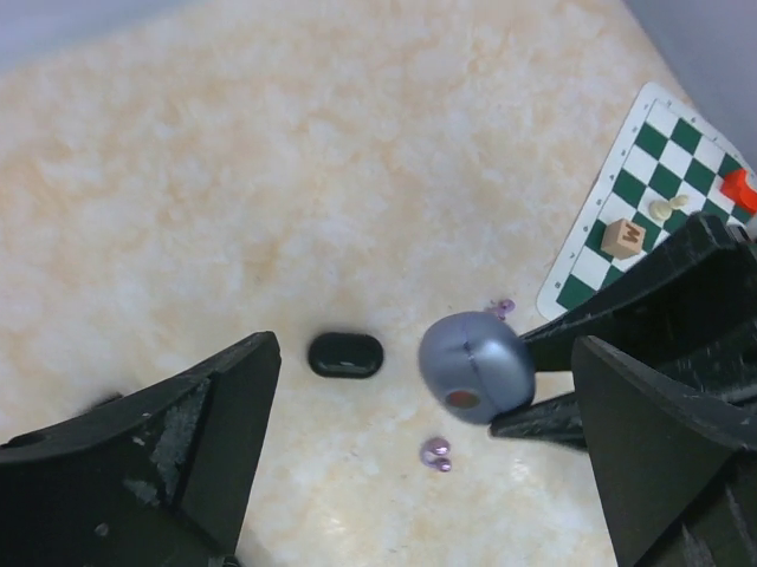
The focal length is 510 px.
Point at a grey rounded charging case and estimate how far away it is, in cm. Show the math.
Pixel: (477, 366)
Edge pixels: (451, 315), (499, 413)
Size in the image = √((499 − 451)² + (413 − 315)²) = 109 px
Actual size ≈ 4.9 cm
Distance from the camera = focal length × actual size ÷ size in the image = 510 × 4.9 ÷ 109 = 22.9 cm
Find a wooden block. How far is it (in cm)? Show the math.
Pixel: (622, 236)
Edge pixels: (617, 259), (629, 221)
Size in the image = √((629 − 617)² + (259 − 221)²) = 40 px
Actual size ≈ 4.2 cm
Distance from the camera = focal length × actual size ÷ size in the image = 510 × 4.2 ÷ 40 = 53.5 cm
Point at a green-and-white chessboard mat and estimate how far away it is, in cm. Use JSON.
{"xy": [647, 139], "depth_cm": 59.6}
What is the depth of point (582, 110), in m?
0.582
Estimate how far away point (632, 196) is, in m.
0.574
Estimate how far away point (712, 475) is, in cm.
7.8
